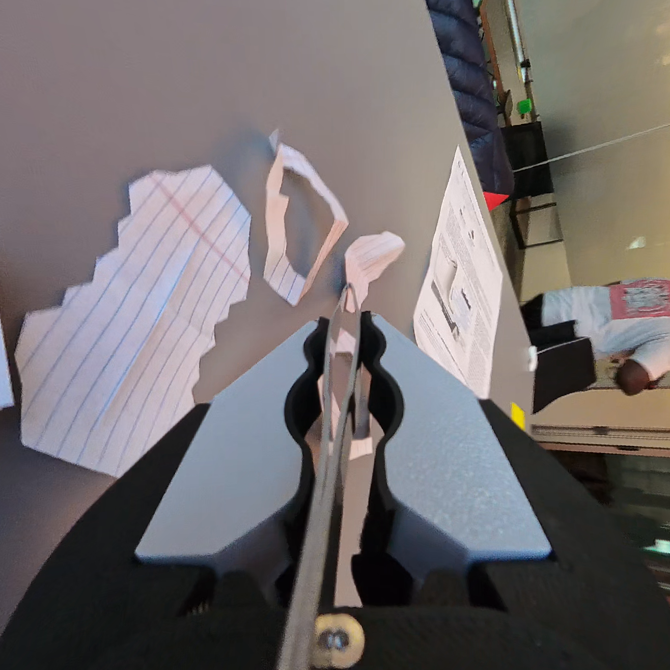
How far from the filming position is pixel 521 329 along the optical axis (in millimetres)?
735

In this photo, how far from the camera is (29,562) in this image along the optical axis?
12.4 centimetres

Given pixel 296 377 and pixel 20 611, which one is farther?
pixel 296 377

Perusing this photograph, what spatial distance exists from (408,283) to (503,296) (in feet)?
1.156

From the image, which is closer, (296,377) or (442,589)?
(442,589)

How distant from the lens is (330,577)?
0.206 feet

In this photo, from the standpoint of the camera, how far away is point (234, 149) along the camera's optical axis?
0.206 m

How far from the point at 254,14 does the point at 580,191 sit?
224.1cm

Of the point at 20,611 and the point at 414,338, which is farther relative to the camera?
the point at 414,338

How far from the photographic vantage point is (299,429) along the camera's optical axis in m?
0.104

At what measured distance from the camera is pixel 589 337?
1683 millimetres

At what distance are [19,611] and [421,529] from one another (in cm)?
5.9

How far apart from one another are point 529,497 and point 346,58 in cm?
32.2

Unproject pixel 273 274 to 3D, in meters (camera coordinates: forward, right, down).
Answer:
(0.219, -0.032, -0.032)

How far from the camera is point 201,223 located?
18.4cm

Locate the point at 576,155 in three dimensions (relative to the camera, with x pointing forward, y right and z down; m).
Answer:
(1.887, 1.115, -0.821)

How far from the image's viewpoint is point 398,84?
1.216 ft

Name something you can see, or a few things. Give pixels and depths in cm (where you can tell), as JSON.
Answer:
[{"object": "cut-out paper ring", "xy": [303, 211]}, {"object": "printed sheet", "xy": [456, 290], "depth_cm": 45.9}, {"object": "grey table", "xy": [123, 26], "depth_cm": 16.5}, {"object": "dark jacket", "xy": [461, 52], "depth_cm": 71.4}]
